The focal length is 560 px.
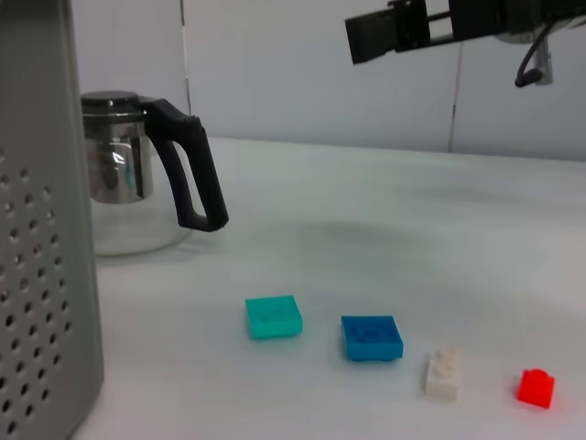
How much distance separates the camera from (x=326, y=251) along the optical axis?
46.2 cm

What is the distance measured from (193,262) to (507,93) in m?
0.513

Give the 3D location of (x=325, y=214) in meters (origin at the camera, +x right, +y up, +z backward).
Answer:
(0.037, 0.009, -0.544)

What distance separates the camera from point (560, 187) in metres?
0.622

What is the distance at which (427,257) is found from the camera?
453mm

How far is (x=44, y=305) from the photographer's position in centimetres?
22.4

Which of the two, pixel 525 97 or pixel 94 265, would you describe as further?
pixel 525 97

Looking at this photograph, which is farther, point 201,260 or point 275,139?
point 275,139

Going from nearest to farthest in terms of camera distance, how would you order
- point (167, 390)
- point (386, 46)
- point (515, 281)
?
1. point (386, 46)
2. point (167, 390)
3. point (515, 281)

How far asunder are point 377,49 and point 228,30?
60.4cm

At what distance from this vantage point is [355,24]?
0.236 meters

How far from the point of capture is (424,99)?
776mm

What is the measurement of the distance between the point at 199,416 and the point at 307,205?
0.321m

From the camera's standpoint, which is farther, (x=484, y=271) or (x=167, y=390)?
(x=484, y=271)

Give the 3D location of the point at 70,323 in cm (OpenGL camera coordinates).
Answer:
(-9.4, -4.3, -24.3)

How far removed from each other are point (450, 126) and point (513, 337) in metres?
0.490

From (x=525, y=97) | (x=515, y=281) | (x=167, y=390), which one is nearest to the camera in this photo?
(x=167, y=390)

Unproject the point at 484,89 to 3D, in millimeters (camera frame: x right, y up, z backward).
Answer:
(263, 180, -750)

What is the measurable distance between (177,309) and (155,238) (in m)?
0.110

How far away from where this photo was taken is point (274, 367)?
314mm

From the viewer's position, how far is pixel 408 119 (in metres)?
0.790

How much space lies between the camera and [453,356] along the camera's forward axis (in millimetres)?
305

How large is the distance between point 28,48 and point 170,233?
0.291m
